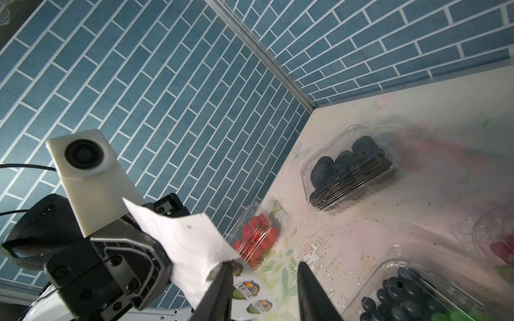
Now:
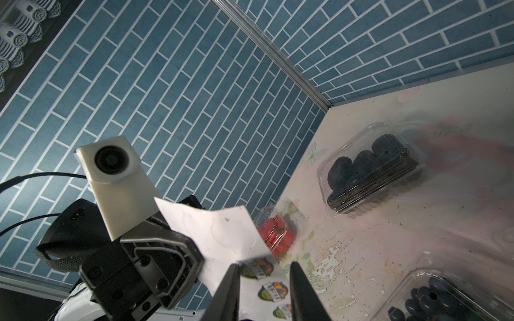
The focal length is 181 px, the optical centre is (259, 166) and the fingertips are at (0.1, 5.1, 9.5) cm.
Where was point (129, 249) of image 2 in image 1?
[99, 249]
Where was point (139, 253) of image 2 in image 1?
[109, 252]
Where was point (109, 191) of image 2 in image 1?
[81, 187]
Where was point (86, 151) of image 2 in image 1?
[55, 144]
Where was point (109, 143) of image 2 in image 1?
[82, 137]
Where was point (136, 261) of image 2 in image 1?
[106, 260]
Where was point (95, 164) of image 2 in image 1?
[65, 158]
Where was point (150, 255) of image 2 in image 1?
[121, 255]
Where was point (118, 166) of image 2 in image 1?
[91, 161]
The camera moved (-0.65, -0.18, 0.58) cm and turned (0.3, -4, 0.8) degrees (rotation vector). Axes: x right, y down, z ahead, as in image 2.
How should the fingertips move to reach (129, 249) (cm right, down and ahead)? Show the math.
Match in image 1: (99, 249)
Lens distortion: small
With the camera's turn undone = (99, 249) rotated by (-0.3, 4, -0.8) degrees = (121, 248)
Disparity in x = 121 − 129 = -8 px, too small to triangulate
Depth ≈ 13.7 cm
Right of the camera ≈ -9.9 cm
Down from the camera ≈ 5.9 cm
Offset = (right, down, depth) − fingertips = (-9.9, 5.9, 13.7) − (0.1, 5.1, 9.5) = (-10.0, 0.8, 4.2) cm
Would closing now pinch that exact spot? no
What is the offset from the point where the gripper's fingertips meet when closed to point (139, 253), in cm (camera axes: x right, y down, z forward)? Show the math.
Match in image 1: (109, 252)
Lens distortion: small
With the camera's turn undone = (109, 252) rotated by (-0.3, 4, -0.8) degrees = (130, 251)
Disparity in x = 130 − 139 = -9 px, too small to triangulate
Depth ≈ 13.5 cm
Right of the camera ≈ -9.0 cm
Down from the camera ≈ 6.1 cm
Offset = (right, down, depth) − fingertips = (-9.0, 6.1, 13.5) − (0.1, 5.1, 9.5) = (-9.1, 1.0, 4.0) cm
Would closing now pinch that exact spot? no
